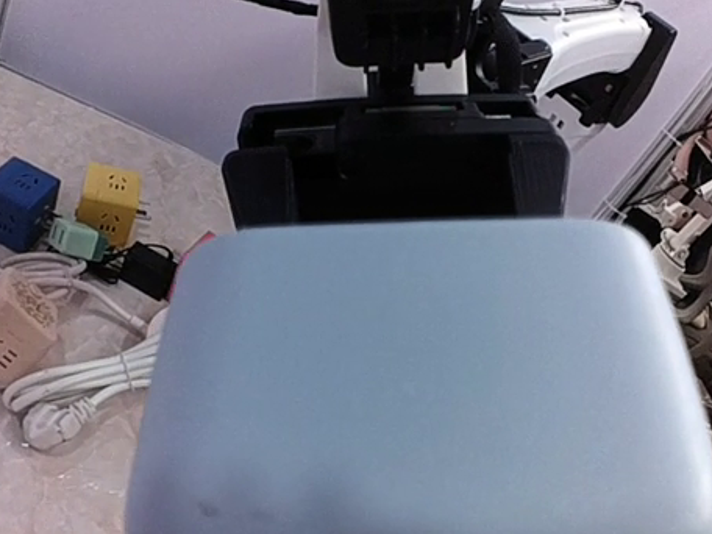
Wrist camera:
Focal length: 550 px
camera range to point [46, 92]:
66.2 cm
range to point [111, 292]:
49.2 cm
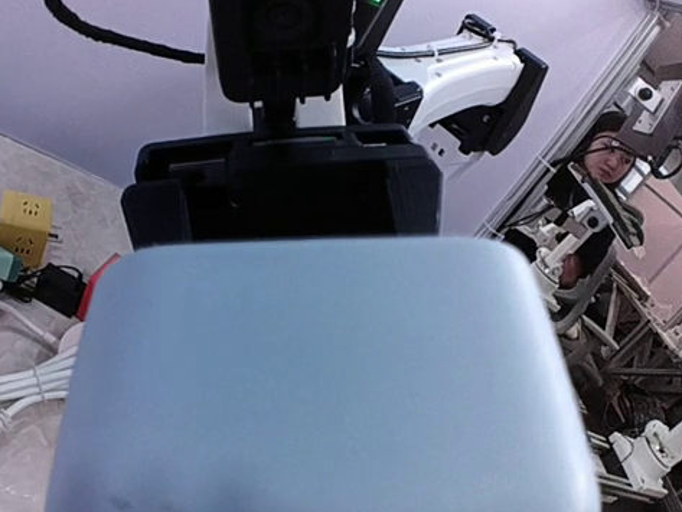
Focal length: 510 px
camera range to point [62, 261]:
52.4 cm
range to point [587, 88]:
76.3 cm
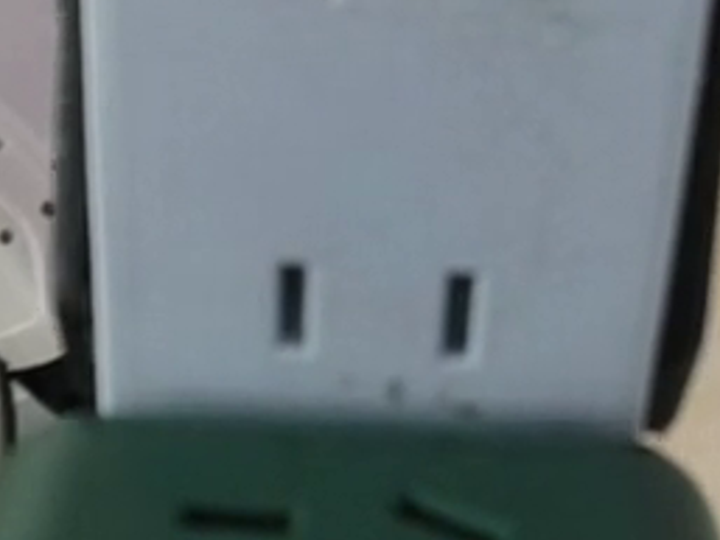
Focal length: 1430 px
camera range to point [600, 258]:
10.6 cm
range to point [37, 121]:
73.4 cm
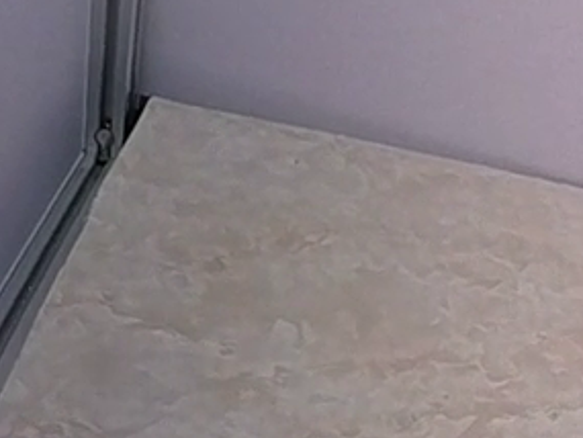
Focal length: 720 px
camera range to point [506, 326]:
37.9 cm
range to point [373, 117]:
49.7 cm
